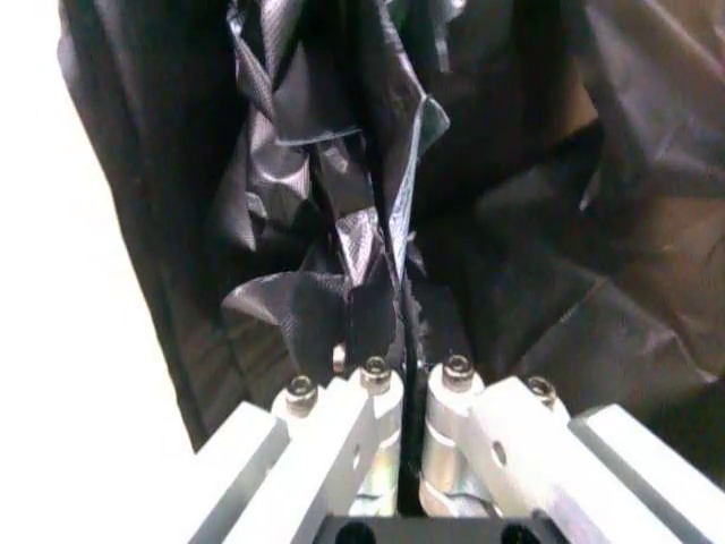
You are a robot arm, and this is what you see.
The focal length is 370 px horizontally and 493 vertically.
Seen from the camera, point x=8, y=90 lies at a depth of 19.1cm.
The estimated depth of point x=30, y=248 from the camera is 21.3cm.
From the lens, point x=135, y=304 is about 24.8cm away.
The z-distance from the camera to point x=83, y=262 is 22.7cm.
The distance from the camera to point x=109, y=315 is 24.3cm.
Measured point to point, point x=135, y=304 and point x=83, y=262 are 3.6cm apart.
